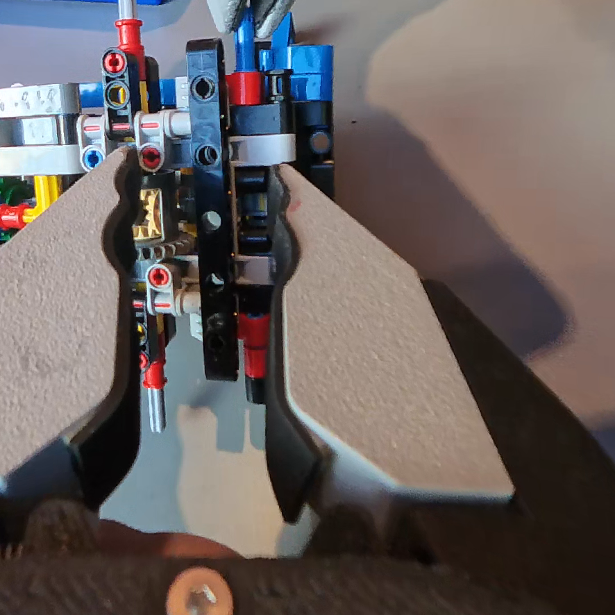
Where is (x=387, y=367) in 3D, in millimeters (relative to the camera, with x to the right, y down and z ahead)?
(10, 7, 83)

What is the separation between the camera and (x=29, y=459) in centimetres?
6.4

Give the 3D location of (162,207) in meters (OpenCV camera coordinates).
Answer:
(-0.039, -0.027, 0.139)

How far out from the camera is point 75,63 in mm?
277

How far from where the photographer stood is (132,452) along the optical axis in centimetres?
8.0

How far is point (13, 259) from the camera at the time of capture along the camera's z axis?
0.089 m

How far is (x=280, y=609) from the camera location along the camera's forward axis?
0.181 feet

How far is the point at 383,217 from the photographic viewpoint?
22.2 centimetres

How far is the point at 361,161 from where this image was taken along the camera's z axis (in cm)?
23.6

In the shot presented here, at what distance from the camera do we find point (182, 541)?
16.6 cm

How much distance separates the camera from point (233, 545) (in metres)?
0.166

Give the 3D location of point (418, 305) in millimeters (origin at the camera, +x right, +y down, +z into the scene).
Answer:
(16, -1, 94)
